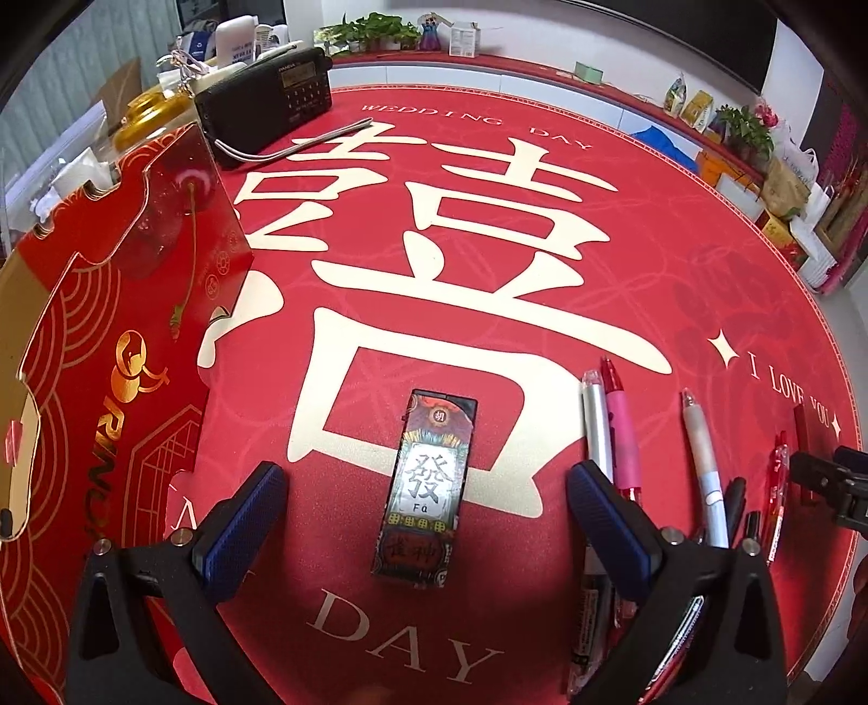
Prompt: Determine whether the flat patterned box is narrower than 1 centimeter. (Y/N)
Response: N

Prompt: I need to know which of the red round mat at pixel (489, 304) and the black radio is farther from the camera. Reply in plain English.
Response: Comparing the black radio and the red round mat, the more distant object is the black radio.

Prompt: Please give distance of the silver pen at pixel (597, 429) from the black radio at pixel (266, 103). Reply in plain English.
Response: In the real scene, the silver pen and the black radio are separated by 36.1 centimeters, point to point.

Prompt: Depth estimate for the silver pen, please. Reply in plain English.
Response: From the look of it, the silver pen is 11.2 centimeters from the camera.

